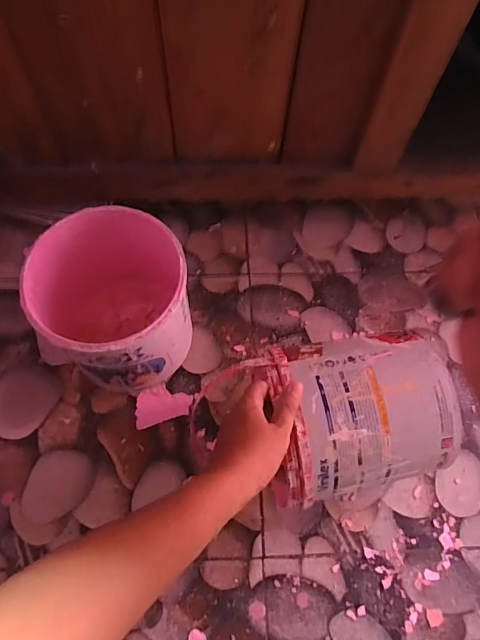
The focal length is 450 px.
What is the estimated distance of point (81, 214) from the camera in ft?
1.751

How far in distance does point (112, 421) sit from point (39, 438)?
3.83 inches

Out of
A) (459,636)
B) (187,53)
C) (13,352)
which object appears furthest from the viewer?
(13,352)

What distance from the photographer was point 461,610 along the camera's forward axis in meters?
0.550

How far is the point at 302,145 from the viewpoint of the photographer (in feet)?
1.925

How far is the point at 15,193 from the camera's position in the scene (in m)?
0.628

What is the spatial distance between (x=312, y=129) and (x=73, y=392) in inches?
18.64

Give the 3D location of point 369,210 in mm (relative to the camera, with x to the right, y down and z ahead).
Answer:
(222, -188, 776)

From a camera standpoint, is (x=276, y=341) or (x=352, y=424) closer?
(x=352, y=424)

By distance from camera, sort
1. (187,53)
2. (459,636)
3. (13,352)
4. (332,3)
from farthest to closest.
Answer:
(13,352) > (459,636) > (187,53) > (332,3)

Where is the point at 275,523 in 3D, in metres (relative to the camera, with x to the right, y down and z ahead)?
(0.046, 0.260, 0.578)

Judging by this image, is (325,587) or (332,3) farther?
(325,587)

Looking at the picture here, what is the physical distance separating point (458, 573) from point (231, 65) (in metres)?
0.662

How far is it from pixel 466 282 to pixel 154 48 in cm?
39.2

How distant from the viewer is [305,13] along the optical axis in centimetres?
43.8

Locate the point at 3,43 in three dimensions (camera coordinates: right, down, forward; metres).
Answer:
(-0.238, -0.278, 0.454)

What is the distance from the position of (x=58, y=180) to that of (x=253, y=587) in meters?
0.585

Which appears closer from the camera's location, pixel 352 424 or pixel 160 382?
pixel 352 424

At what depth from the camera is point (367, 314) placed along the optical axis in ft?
2.289

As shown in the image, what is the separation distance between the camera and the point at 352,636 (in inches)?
21.02

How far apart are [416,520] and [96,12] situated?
2.224ft

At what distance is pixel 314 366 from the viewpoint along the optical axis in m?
0.491

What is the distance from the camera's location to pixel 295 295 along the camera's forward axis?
0.705 m
